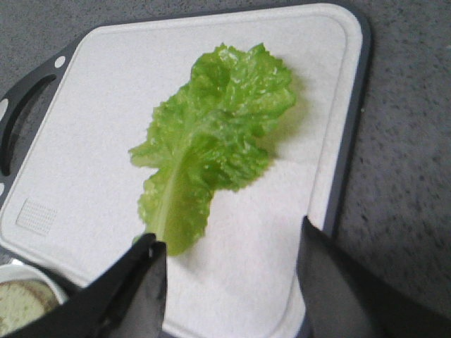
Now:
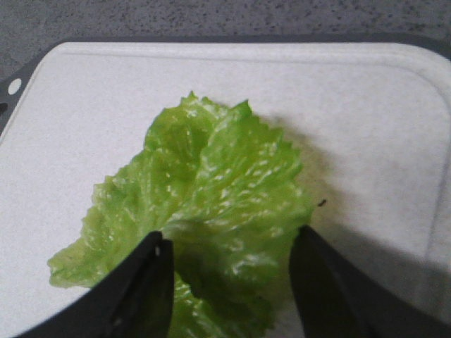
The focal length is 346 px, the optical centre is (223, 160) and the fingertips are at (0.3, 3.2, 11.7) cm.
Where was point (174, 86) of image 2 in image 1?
[188, 43]
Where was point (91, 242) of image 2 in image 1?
[153, 142]
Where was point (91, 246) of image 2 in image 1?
[153, 144]
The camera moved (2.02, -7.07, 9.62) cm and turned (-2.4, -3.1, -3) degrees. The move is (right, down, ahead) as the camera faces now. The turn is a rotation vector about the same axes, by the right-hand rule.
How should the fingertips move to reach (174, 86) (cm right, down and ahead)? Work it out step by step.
Match in image 1: (188, 43)
Lens distortion: small
Without the rotation = (188, 43) rotated by (2.4, 3.1, 3) degrees = (213, 26)
Parallax in y = 26 - 86 = -60 px
Pixels from centre = 26 - 160 = -134 px
Depth = (focal length * move down - pixels from centre * move ahead) / parallax = (346 * (-7.07) - (-134) * 9.62) / (-60) = (-2446.22 - (-1289.08)) / (-60) = -1157.14 / (-60) = 19.3 cm
Right of the camera = (x - centre x) * depth / focal length = (174 - 223) * 19.3 / 346 = -2.7 cm
Down from the camera = (y - centre y) * depth / focal length = (86 - 160) * 19.3 / 346 = -4.1 cm
From the fingertips = (right, down, depth) - fingertips = (-2.7, -4.1, 19.3) - (0.3, 3.2, 11.7) = (-3.0, -7.3, 7.6) cm
Between the fingers? no
